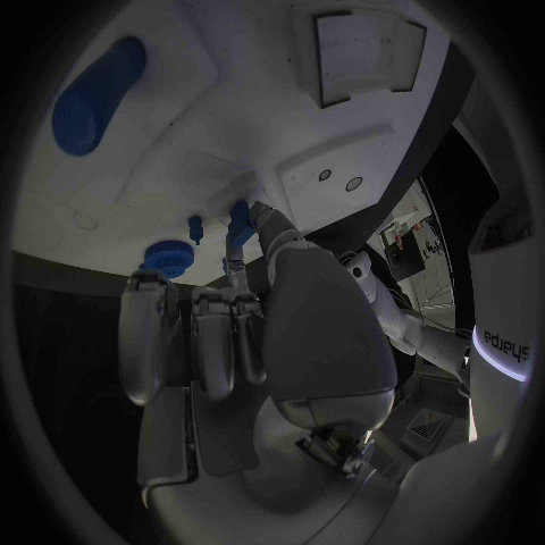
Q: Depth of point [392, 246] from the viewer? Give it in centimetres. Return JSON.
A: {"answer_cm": 139.1}
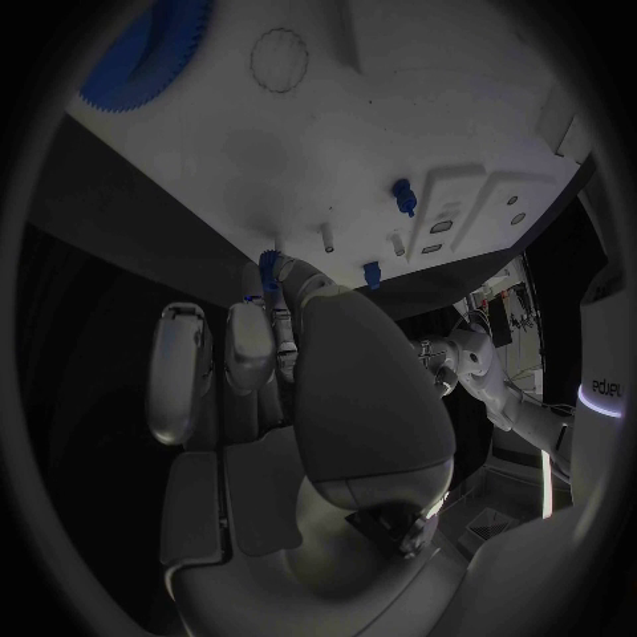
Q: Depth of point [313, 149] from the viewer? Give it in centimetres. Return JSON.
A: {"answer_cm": 8.2}
